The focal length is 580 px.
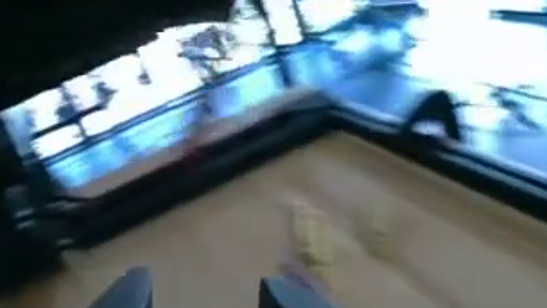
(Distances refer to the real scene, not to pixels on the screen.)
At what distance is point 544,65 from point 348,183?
8.230ft

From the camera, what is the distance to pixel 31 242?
1.758 ft

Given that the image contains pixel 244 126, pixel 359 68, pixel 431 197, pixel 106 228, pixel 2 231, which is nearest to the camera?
pixel 431 197

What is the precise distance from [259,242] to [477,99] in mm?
2347

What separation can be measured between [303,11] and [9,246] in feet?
10.351

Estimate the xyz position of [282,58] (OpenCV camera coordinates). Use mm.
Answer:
(36, -547, 3452)

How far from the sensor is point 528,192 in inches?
16.65

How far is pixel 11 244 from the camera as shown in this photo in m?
0.529

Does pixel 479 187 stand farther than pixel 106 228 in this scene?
No

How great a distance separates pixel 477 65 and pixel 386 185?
2661 mm

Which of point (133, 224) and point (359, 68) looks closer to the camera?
point (133, 224)

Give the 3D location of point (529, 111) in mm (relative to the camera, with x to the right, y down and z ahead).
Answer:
(954, -153, 2430)

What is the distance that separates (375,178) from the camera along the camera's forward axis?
531mm

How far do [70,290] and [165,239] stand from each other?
101 mm

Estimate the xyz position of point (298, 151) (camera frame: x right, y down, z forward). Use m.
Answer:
(0.024, -0.002, 0.629)

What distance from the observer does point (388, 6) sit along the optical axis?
3.578 metres

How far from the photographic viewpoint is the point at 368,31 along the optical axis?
11.721 ft

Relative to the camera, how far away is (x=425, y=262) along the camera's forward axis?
41.0 cm

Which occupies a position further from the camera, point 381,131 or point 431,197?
point 381,131

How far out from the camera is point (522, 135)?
2.308 m

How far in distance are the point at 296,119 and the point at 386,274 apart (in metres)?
0.290

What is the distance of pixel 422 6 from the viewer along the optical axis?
3596 mm

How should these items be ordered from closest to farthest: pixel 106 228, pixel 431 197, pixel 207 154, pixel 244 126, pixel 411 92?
pixel 431 197 → pixel 106 228 → pixel 207 154 → pixel 244 126 → pixel 411 92
